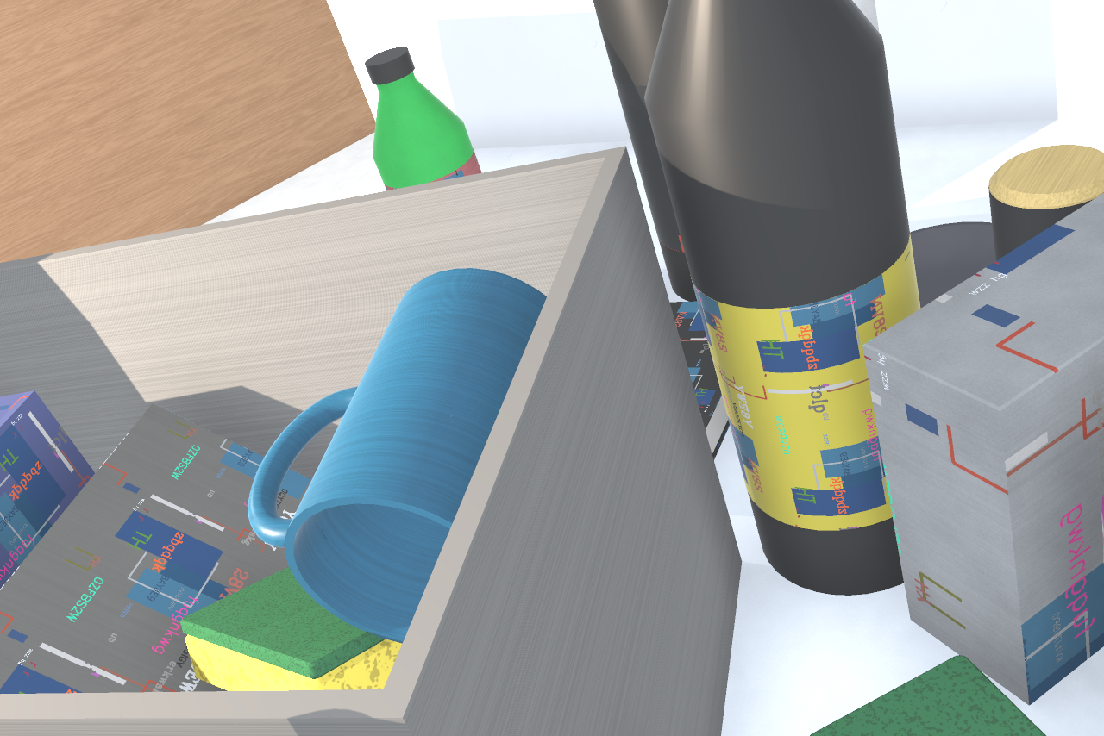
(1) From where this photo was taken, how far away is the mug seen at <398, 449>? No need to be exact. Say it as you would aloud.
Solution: thirteen inches
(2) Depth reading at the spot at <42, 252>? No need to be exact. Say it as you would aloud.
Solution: one hundred twenty-two inches
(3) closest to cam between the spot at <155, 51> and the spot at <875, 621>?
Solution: the spot at <875, 621>
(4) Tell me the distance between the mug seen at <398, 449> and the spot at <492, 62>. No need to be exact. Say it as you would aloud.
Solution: thirty inches
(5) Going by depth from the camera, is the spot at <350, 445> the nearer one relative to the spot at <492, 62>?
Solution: yes
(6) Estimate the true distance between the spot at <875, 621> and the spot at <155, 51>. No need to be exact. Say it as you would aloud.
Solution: one hundred twenty-two inches
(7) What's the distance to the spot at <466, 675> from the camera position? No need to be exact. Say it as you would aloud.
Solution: ten inches
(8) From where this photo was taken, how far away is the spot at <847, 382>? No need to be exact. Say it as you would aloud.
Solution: seventeen inches
